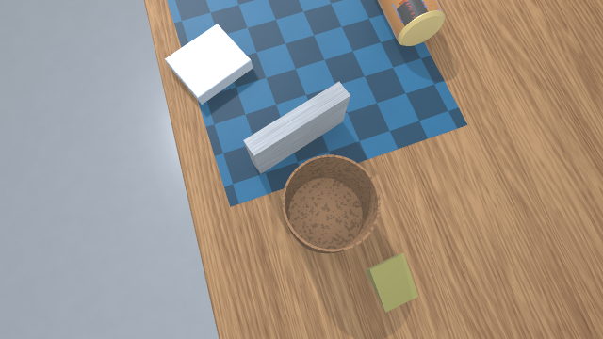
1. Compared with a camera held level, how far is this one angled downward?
74 deg
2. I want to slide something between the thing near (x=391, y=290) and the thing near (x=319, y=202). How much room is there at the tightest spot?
32 mm
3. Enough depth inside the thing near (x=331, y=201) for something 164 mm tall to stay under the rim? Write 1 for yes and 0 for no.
0
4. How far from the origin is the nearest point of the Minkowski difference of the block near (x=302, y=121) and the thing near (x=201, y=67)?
106 mm
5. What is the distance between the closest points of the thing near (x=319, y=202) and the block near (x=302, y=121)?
39 mm
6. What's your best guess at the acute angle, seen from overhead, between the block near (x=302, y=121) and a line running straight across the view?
34 deg
